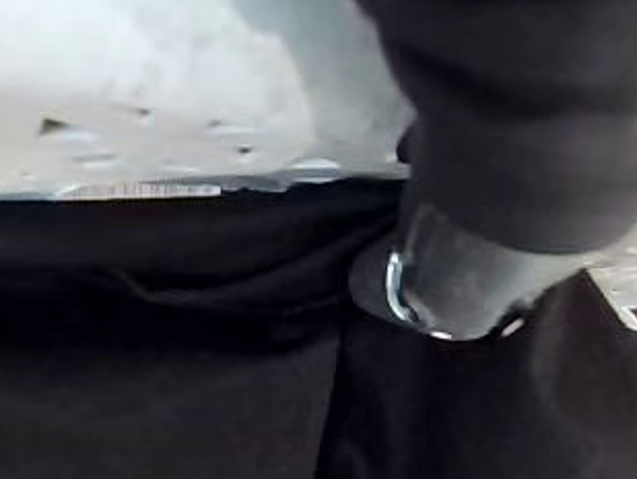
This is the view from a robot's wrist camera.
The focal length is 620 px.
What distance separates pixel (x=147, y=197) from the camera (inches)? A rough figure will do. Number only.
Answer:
4
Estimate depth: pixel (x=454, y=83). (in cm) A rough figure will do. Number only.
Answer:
6
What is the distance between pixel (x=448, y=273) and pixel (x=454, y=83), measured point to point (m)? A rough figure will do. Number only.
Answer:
0.04
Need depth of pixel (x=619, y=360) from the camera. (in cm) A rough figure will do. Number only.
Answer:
14
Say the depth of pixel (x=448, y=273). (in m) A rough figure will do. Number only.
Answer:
0.10
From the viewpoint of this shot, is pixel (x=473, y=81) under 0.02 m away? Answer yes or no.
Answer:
No.
